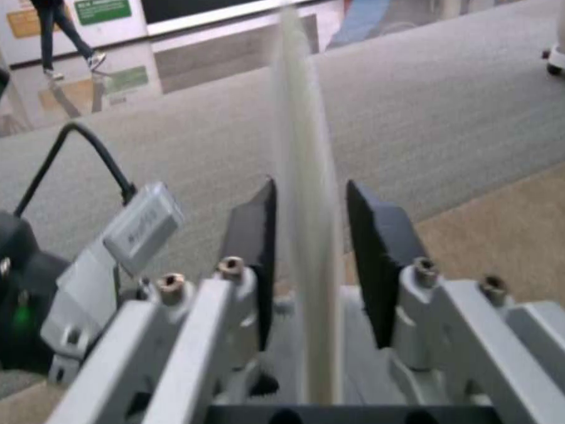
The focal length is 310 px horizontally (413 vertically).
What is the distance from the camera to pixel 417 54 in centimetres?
210.9

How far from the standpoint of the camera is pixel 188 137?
1.19m

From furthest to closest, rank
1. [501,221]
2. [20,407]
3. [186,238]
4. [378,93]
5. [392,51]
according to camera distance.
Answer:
[392,51], [378,93], [186,238], [501,221], [20,407]

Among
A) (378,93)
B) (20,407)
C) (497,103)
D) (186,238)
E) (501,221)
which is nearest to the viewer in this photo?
(20,407)

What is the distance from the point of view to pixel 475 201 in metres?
0.85

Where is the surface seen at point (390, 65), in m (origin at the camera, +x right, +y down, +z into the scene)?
(0.736, -0.750, 2.014)

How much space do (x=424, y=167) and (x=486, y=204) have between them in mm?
243

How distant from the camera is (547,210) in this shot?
0.76 meters

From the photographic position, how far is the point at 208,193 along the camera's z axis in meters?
1.07

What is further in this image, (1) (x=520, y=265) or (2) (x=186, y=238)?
(2) (x=186, y=238)

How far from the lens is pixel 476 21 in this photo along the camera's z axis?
2.66m

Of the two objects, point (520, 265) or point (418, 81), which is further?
point (418, 81)

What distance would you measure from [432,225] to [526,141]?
0.55 m

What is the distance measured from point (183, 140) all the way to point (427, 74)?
4.789ft

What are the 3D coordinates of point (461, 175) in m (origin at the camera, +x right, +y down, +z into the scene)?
(0.580, -0.089, 0.959)

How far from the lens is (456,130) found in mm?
1190

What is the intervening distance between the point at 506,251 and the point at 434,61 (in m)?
1.57

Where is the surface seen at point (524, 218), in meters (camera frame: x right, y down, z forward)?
(0.628, 0.014, 0.759)

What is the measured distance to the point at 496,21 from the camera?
2.52 m

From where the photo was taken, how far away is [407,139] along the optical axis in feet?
3.98

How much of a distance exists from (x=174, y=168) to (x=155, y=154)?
3.59 inches

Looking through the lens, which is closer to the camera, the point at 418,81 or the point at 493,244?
the point at 493,244

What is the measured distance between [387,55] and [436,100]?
88.4 cm
